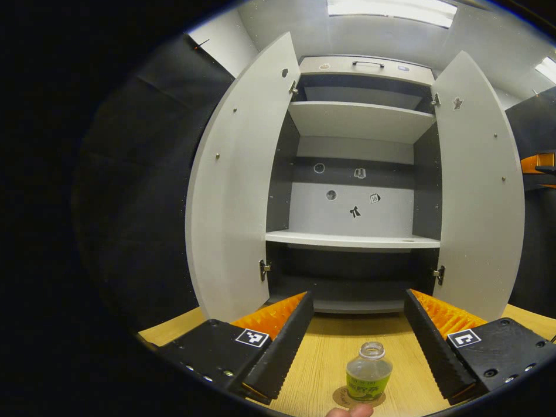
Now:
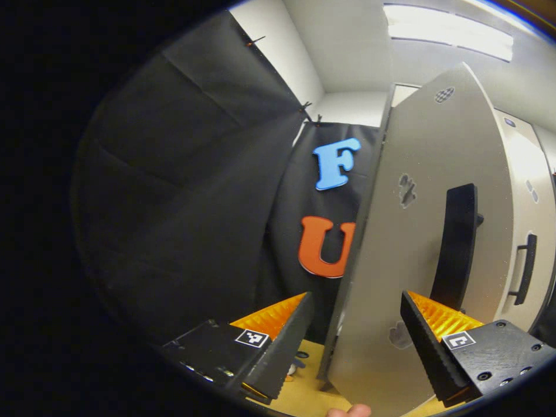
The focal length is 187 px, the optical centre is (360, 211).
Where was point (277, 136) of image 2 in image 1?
hidden
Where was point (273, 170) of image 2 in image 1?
hidden
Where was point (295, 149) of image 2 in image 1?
hidden
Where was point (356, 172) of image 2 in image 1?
hidden
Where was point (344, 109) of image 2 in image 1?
hidden
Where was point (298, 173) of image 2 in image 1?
hidden
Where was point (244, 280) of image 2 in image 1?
hidden
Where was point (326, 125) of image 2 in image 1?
hidden
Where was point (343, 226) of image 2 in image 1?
hidden
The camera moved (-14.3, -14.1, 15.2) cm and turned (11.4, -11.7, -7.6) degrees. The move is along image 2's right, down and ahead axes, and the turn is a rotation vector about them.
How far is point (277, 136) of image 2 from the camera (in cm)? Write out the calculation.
Match in image 1: hidden, so can't triangulate
Depth by eye ≈ 81.1 cm
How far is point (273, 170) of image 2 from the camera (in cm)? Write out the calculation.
Match in image 1: hidden, so can't triangulate
Depth by eye ≈ 83.3 cm
